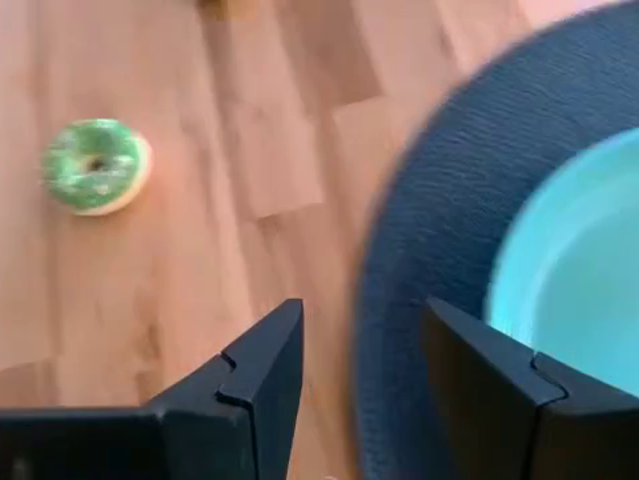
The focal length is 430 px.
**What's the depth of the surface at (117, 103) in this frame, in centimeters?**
Roughly 23.8 centimeters.

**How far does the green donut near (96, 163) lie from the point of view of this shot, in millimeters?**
Roughly 213 millimeters.

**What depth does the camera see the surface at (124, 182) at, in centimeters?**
Roughly 20.7 centimeters.

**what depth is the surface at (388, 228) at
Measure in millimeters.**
Roughly 203 millimeters.

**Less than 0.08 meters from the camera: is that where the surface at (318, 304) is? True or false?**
False.

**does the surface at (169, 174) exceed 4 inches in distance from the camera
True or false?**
True.

